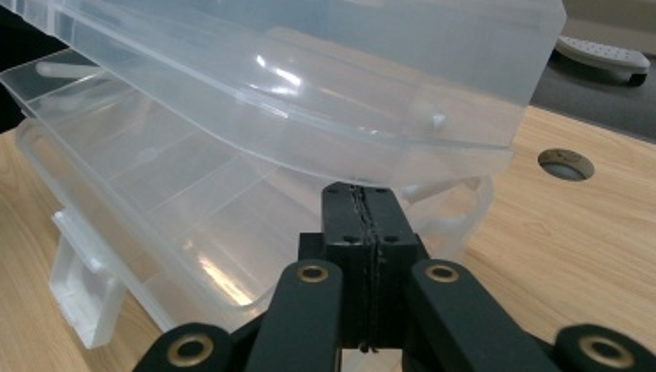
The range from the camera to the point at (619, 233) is 31.5 cm.
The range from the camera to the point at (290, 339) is 5.7 cm.
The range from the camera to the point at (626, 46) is 114.0 cm.
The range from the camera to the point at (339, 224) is 9.2 cm.
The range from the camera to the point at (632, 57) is 153.2 cm.
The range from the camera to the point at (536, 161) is 38.5 cm.
